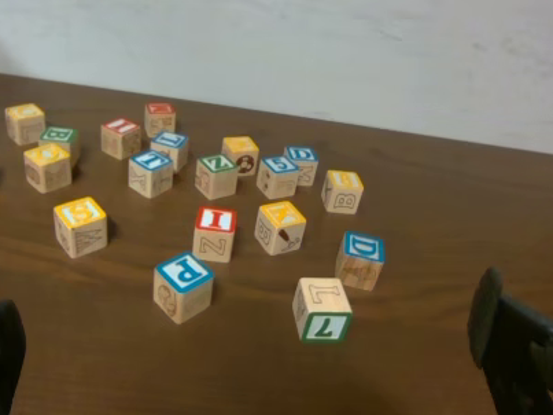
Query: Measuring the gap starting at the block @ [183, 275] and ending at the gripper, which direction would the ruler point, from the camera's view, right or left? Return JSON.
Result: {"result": "right"}
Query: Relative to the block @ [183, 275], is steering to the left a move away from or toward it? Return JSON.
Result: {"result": "toward"}
